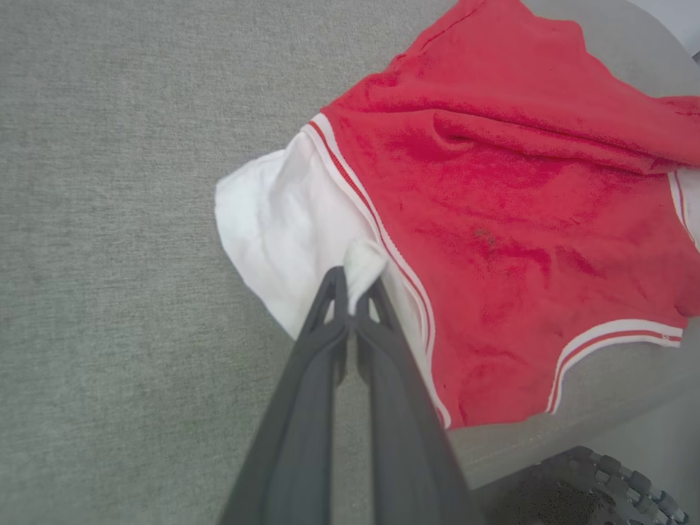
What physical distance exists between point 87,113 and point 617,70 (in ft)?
1.457

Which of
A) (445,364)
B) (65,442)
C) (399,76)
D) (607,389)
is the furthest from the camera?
(607,389)

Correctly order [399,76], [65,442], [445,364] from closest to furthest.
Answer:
[65,442]
[445,364]
[399,76]

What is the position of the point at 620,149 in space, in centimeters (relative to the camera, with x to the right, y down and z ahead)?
(20.7, -8.6, 25.7)

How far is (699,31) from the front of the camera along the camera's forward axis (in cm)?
81.3

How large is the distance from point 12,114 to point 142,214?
72mm

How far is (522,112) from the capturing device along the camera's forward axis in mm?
223

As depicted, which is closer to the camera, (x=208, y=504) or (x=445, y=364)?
(x=208, y=504)

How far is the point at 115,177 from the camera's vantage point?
159mm

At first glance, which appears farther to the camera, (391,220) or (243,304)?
(391,220)

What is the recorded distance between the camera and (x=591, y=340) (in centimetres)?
22.4

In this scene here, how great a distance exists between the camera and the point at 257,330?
0.535 feet

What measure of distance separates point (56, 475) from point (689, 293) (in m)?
0.387

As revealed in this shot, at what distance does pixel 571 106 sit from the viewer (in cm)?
24.2

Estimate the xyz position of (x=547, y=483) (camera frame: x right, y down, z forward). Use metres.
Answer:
(0.271, 0.304, 0.476)

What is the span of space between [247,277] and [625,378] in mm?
271

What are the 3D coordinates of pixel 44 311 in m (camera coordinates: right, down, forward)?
(-0.118, 0.019, 0.140)

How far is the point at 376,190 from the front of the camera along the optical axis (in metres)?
0.193

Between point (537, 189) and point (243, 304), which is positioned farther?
point (537, 189)

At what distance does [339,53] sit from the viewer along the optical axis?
0.221 meters

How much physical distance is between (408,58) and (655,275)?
0.773 ft

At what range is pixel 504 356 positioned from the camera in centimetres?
18.7
